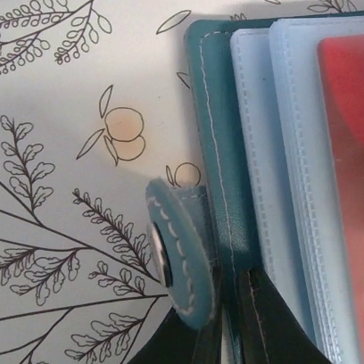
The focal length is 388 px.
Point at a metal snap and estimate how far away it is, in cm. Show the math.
Position in the image: (160, 255)
Opposite edges: (150, 223), (168, 287)
Apparent size = √((168 − 150)² + (287 − 223)²) = 66 px
Physical size ≈ 1.6 cm
Distance = focal length × physical size / apparent size = 388 × 1.6 / 66 = 9.4 cm
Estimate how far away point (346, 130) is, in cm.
9.1
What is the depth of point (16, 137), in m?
0.091
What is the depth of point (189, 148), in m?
0.100
